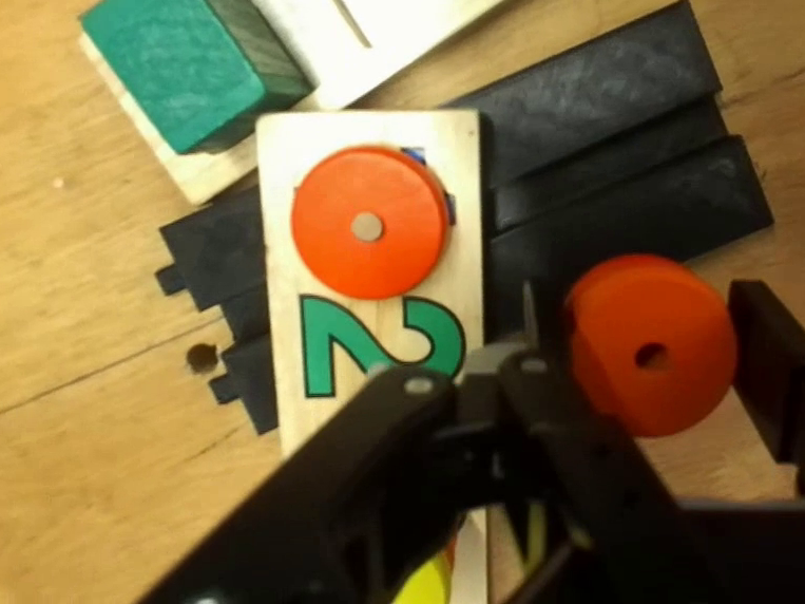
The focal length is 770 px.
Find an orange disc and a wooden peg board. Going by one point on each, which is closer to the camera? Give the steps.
Orange disc: pixel (665, 320), depth ≈ 15.8 cm
Wooden peg board: pixel (283, 266), depth ≈ 19.2 cm
Comparison: 15.8 < 19.2
Closer to the camera: orange disc
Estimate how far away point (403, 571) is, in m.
0.112
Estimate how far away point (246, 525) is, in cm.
8.9
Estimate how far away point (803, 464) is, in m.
0.132
